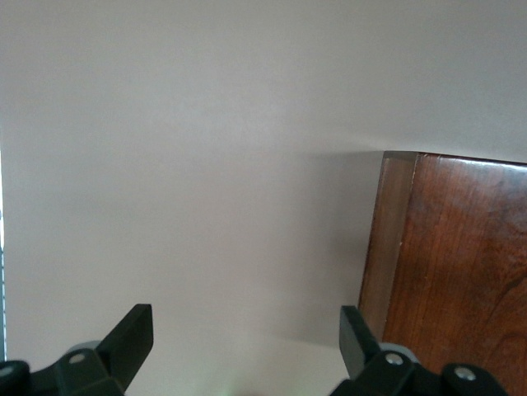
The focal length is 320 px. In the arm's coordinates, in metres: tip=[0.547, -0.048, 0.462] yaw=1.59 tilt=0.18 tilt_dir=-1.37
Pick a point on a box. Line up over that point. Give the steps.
Box: pixel (449, 265)
Going straight down, the gripper lands at: (302, 204)
Offset right in the picture ≈ 0.192 m
Offset up in the picture ≈ -0.048 m
Picture right, in the arm's axes = (cos(yaw), sin(yaw)) = (cos(1.59), sin(1.59)) = (-0.019, 1.000)
Picture up, in the arm's axes = (-sin(yaw), cos(yaw)) = (-1.000, -0.019)
Move = offset right × picture right + offset up × picture up = 0.192 × (-0.019, 1.000) + (-0.048) × (-1.000, -0.019) = (0.044, 0.193) m
New position = tip + move = (0.547, -0.048) + (0.044, 0.193) = (0.591, 0.145) m
Distance to move = √(0.044² + 0.193²) = 0.198 m
Lined up before moving (within 0.02 m)? 0.198 ≥ 0.02, so no
